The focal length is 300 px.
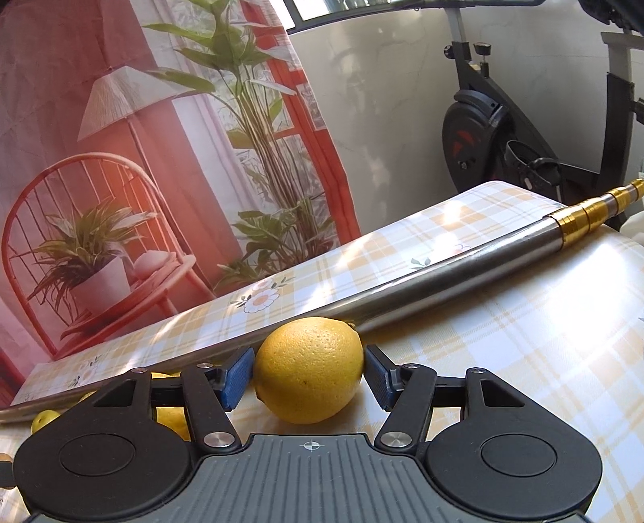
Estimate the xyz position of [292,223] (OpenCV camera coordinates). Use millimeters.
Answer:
(-40, -153, 783)

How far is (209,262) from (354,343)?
2.026 ft

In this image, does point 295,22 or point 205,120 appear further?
point 295,22

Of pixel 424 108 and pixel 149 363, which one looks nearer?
pixel 149 363

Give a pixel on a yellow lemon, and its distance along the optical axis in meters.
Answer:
[310,370], 0.114 meters

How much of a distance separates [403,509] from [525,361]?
0.135 meters

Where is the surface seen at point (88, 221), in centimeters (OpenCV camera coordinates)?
(-44.7, -12.1, 48.5)

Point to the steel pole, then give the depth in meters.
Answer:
[443, 282], 0.179 meters

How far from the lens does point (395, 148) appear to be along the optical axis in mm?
1139

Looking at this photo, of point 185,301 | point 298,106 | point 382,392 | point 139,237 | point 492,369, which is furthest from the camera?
point 298,106

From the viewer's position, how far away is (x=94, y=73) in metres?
0.391

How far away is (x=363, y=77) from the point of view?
0.993 meters

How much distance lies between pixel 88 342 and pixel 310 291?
0.568 meters

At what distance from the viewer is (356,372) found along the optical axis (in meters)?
0.121

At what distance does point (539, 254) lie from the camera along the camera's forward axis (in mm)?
170

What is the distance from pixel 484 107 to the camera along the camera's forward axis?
674mm

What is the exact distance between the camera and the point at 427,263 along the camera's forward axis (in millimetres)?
238

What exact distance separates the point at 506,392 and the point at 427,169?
4.301ft

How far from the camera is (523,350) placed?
5.24 inches
